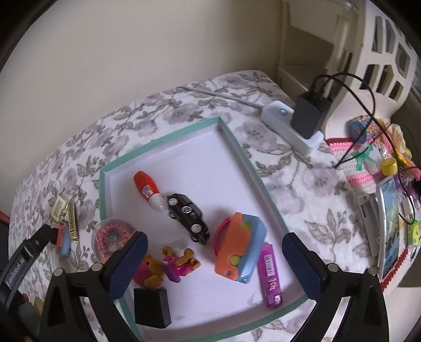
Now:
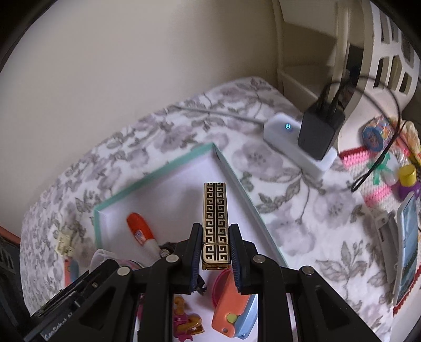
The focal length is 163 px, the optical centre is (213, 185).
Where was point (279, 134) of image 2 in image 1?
[274, 116]
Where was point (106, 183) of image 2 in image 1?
[112, 149]
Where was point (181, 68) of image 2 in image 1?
[193, 55]
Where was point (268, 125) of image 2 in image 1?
[265, 108]
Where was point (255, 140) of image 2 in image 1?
[254, 121]
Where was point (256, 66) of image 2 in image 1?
[259, 61]
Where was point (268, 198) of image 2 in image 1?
[263, 166]
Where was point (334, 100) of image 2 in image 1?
[322, 90]
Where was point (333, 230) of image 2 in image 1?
[319, 198]
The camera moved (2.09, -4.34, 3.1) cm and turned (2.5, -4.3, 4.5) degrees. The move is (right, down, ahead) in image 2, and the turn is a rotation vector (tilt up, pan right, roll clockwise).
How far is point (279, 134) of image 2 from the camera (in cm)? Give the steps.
Match in image 1: (274, 116)
Lens distortion: too large to triangulate
Estimated depth ≈ 21.3 cm
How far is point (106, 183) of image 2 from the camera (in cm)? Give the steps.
Match in image 1: (112, 149)
Lens distortion: too large to triangulate
Estimated depth ≈ 28.1 cm
